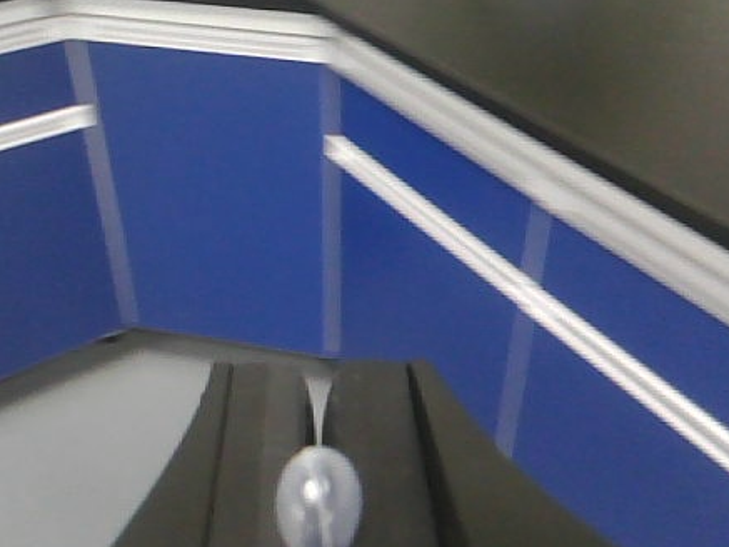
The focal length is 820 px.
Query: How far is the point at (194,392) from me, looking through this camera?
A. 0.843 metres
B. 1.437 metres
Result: B. 1.437 metres
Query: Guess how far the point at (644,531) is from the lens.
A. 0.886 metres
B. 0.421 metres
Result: A. 0.886 metres
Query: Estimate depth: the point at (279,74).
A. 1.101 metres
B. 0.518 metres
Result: A. 1.101 metres
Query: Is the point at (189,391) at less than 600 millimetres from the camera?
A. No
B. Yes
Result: A. No
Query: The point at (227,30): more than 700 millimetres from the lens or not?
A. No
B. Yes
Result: B. Yes
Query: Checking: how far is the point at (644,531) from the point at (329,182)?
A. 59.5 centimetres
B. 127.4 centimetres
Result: A. 59.5 centimetres
